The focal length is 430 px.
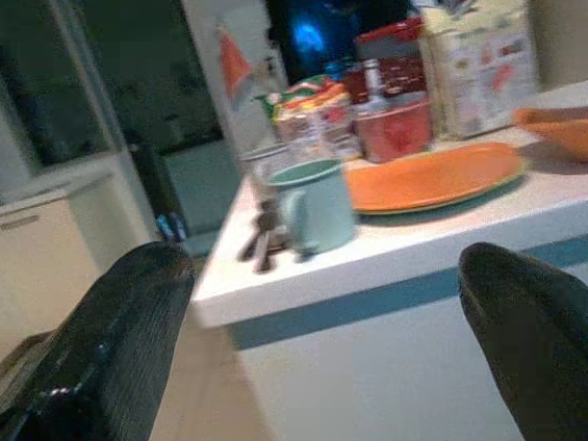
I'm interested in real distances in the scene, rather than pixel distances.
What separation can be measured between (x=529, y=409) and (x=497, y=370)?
1.1cm

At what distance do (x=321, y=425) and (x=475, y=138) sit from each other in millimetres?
504

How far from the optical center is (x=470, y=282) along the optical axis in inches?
3.77

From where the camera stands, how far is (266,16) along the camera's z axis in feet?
2.88

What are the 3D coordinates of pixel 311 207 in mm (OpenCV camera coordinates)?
(17, -12, 407)

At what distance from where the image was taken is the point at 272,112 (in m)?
0.85

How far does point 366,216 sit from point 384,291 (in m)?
0.10

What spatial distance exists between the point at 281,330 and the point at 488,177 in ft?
0.91

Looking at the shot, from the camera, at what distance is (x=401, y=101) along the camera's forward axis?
76.3 cm

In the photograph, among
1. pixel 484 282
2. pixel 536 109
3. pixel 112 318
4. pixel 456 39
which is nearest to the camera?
pixel 112 318

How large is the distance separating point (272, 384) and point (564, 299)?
1.398ft

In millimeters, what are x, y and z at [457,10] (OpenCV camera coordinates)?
(273, -351, 710)

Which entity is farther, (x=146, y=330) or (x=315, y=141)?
(x=315, y=141)

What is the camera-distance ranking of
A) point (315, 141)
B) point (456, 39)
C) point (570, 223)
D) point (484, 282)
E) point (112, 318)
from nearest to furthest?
point (112, 318), point (484, 282), point (570, 223), point (456, 39), point (315, 141)

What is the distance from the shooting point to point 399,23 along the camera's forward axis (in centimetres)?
80.2

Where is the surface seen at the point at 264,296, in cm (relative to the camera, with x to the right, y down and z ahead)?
(-2.8, 7.3, 40.1)

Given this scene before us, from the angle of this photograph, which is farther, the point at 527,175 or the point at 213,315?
the point at 527,175

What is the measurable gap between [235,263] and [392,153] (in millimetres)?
362

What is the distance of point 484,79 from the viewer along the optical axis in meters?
0.68

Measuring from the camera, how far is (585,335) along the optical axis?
63mm

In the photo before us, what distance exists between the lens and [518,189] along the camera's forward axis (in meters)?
0.44

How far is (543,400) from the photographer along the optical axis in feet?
0.23
